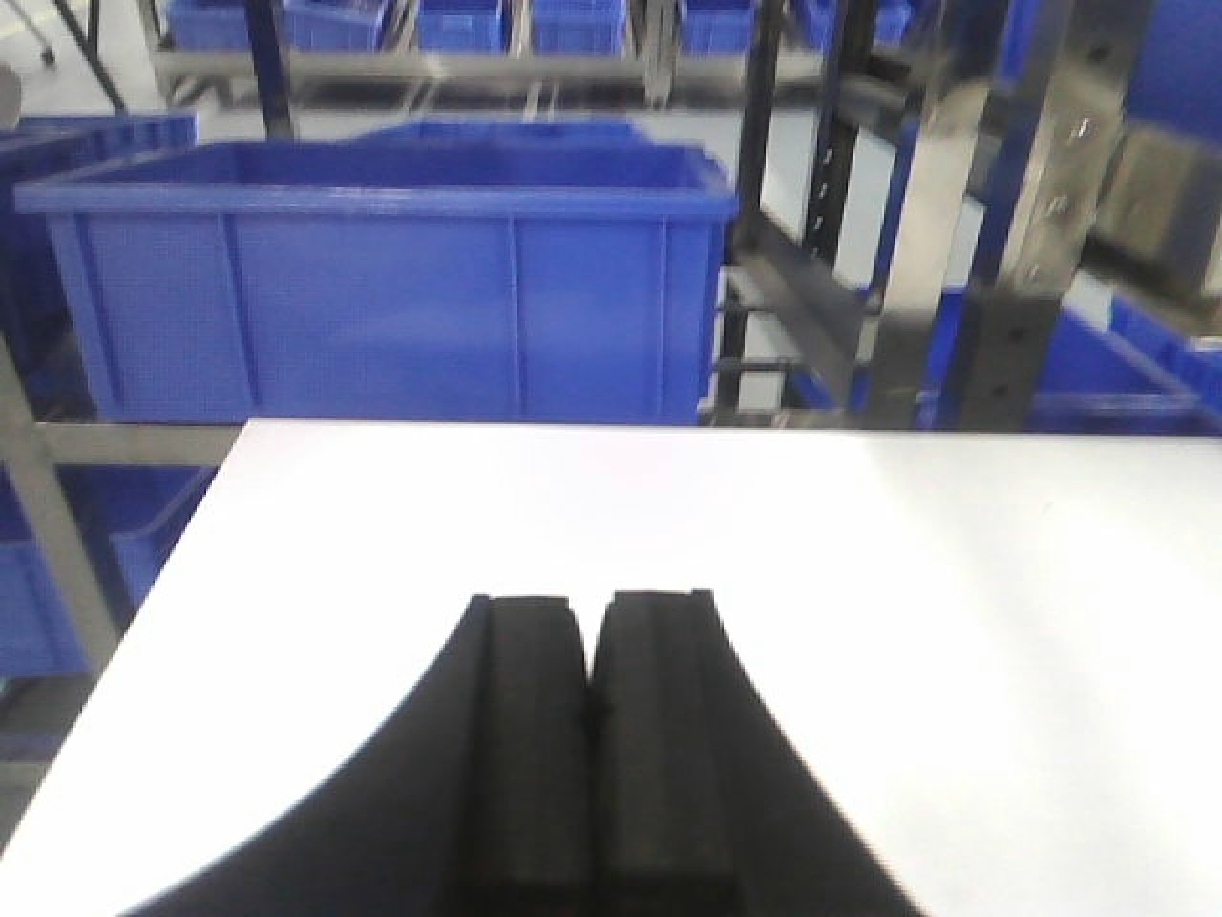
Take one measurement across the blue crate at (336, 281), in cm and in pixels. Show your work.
Physical span: about 43.9 cm
Edges: (62, 281), (715, 281)
Span in pixels = 715 - 62 = 653 px
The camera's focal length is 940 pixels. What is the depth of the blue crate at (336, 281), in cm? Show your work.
Distance = focal length * physical span / span in pixels = 940 * 43.9 / 653 = 63.2 cm
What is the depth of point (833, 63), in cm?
113.4
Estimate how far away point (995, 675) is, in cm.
42.8
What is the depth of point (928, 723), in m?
0.406
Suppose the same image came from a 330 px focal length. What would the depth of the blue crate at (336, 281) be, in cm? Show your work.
Distance = focal length * physical span / span in pixels = 330 * 43.9 / 653 = 22.2 cm
